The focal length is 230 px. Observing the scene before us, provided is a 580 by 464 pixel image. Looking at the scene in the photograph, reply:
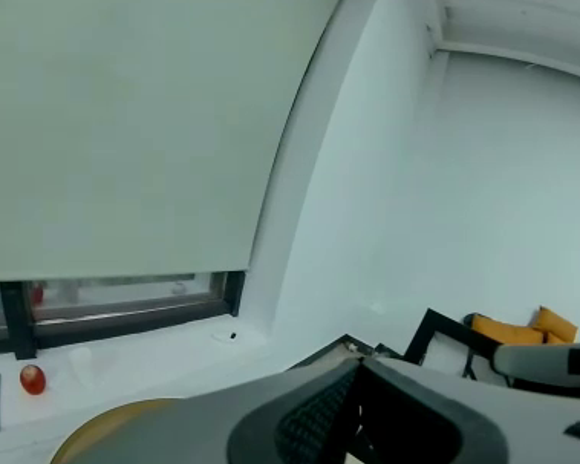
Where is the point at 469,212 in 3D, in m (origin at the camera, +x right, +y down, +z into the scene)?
(1.265, -0.168, 1.331)

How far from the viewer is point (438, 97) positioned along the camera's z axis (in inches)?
59.08

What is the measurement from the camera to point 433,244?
148.2 cm

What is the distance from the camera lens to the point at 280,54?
0.877 metres

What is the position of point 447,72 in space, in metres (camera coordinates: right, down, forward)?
(1.235, -1.427, 1.466)

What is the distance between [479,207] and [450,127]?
69.1 cm

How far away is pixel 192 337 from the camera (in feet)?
3.146

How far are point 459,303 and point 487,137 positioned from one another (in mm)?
1319

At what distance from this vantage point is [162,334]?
36.36 inches

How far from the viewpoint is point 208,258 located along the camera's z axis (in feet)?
3.126

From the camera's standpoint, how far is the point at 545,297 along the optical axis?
0.919 meters

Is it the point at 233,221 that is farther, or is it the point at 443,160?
the point at 443,160

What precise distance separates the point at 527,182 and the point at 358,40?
1471 millimetres

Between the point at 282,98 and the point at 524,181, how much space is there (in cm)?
167.8

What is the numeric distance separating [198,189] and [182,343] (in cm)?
60.8

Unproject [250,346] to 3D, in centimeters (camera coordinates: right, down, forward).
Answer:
(-19.6, 50.1, 98.9)

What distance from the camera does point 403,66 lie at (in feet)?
3.919

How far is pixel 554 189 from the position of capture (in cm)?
92.7

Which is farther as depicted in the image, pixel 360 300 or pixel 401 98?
pixel 360 300

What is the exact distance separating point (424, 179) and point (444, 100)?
732 millimetres

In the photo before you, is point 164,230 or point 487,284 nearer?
point 164,230
